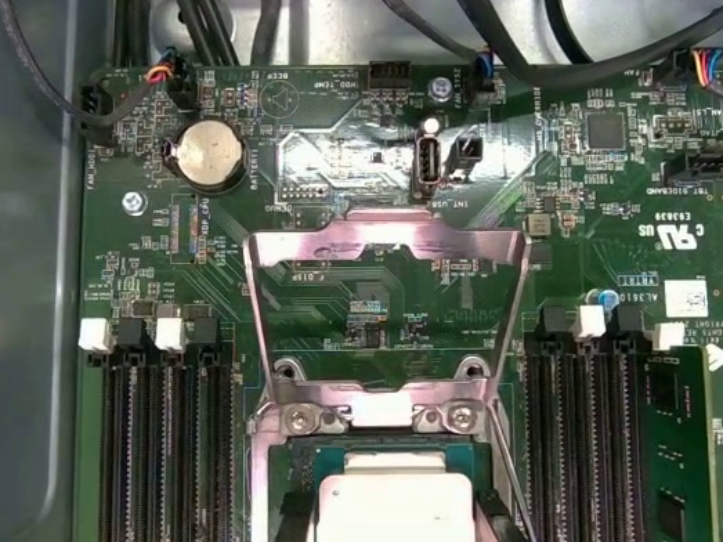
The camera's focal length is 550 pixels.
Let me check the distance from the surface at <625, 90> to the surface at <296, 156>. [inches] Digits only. 4.2
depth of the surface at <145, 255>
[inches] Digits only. 6.6
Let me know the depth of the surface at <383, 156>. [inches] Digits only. 6.7
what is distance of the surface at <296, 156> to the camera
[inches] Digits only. 6.7
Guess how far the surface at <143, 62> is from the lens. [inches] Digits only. 7.5
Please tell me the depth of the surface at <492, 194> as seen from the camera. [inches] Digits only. 6.7
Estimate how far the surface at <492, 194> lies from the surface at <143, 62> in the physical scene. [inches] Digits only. 5.0
